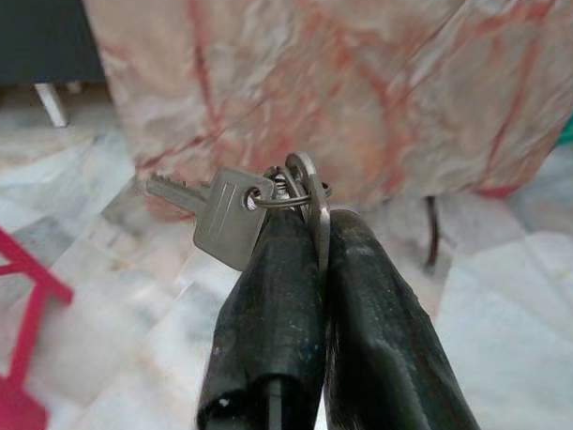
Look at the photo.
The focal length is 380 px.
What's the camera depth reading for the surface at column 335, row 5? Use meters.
Around 0.527 metres.

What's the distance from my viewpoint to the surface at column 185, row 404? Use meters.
Depth: 0.743 metres.

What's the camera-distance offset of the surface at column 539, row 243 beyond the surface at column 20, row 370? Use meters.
My estimate is 0.348 metres.

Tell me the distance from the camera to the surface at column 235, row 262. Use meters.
It's 0.114 metres away.

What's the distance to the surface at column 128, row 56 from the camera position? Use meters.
Estimated at 0.525 metres.

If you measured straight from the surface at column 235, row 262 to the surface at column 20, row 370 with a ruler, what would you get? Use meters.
Somewhere around 0.789 metres.

